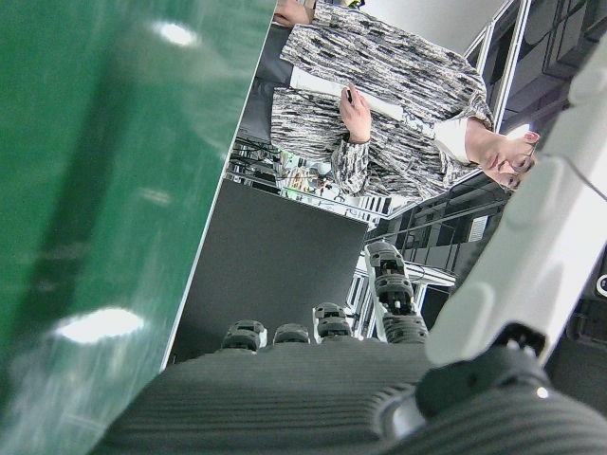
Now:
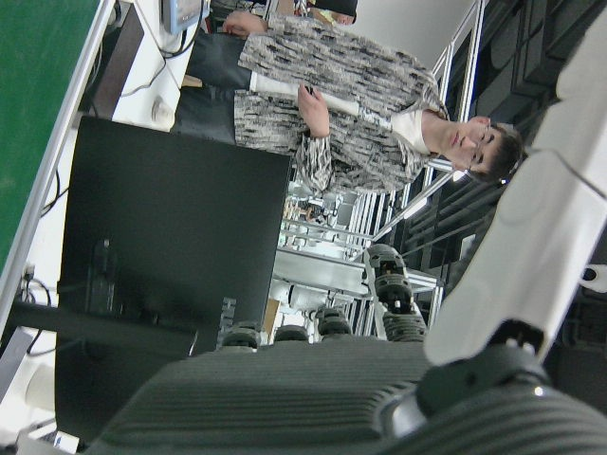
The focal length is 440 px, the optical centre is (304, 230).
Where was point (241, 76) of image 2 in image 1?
[281, 70]
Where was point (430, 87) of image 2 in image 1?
[478, 94]
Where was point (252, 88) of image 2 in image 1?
[293, 84]
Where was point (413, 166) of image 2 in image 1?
[451, 176]
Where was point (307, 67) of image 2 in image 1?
[352, 65]
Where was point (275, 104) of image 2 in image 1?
[315, 104]
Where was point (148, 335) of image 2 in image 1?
hidden
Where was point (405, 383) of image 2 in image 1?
on the gripper
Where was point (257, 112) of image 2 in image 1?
[296, 111]
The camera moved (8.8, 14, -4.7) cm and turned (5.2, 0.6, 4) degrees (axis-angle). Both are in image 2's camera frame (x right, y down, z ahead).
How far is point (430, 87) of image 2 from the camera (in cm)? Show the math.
In image 1: (478, 94)
Lens distortion: small
Corrected for the turn = (478, 94) rotated by (-5.2, -0.6, -4) degrees = (460, 126)
Parallax in y = 126 − 87 = 39 px
Pixels from centre = 126 − 230 = -104 px
Depth = (focal length × move down − pixels from centre × move ahead) ÷ parallax = (440 × 14 − (-104) × (-4.7)) ÷ 39 = (6160 − 488.8) ÷ 39 = 5671.2 ÷ 39 = 145.4 cm
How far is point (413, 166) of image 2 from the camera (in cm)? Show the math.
In image 1: (451, 176)
Lens distortion: small
Corrected for the turn = (451, 176) rotated by (-5.2, -0.6, -4) degrees = (442, 206)
Parallax in y = 206 − 166 = 40 px
Pixels from centre = 206 − 230 = -24 px
Depth = (focal length × move down − pixels from centre × move ahead) ÷ parallax = (440 × 14 − (-24) × (-4.7)) ÷ 40 = (6160 − 112.8) ÷ 40 = 6047.2 ÷ 40 = 151.2 cm
